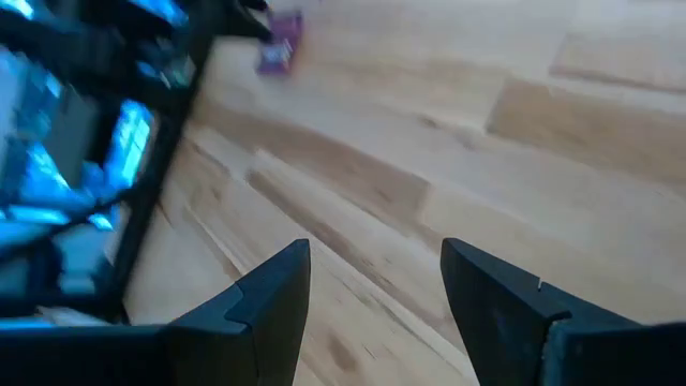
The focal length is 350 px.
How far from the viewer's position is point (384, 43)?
0.305m

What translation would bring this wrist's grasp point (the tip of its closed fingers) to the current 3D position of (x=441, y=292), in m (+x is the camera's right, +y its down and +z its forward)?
(0.049, 0.046, 0.123)

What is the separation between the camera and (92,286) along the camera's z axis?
1.911 ft

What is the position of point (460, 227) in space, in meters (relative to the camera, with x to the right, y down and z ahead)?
(0.072, 0.021, 0.231)

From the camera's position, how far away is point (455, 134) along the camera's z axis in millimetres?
245

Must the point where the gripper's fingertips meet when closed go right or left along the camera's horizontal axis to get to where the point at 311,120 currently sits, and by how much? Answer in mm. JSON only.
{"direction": "left", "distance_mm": 51}

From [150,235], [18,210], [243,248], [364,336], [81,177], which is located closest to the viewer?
[364,336]

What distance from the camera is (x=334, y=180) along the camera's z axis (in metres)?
0.316

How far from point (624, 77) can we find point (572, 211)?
77 millimetres

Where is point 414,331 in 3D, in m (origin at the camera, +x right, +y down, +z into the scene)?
(0.043, 0.094, 0.240)

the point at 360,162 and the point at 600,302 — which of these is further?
the point at 360,162

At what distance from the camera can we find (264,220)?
375 millimetres

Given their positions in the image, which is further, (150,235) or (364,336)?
(150,235)

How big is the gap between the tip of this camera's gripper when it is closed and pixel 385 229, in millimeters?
162

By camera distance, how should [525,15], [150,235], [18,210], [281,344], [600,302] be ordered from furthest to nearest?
[18,210] > [150,235] > [525,15] > [600,302] > [281,344]

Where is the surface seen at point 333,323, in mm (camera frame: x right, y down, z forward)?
(-15, 105, 287)

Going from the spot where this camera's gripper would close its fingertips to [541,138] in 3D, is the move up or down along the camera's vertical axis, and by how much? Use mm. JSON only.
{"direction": "up", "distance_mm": 53}

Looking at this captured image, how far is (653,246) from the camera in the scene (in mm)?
167

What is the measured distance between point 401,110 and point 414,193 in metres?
0.070

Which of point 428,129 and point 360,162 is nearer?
point 428,129

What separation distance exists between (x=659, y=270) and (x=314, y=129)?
0.910 feet

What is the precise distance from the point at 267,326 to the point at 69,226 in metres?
0.596

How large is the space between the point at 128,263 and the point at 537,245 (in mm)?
627

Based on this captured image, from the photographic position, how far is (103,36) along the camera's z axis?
0.456m

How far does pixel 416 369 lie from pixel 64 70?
1.690 feet

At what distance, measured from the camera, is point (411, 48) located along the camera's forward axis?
285 millimetres

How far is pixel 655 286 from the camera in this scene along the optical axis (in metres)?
0.164
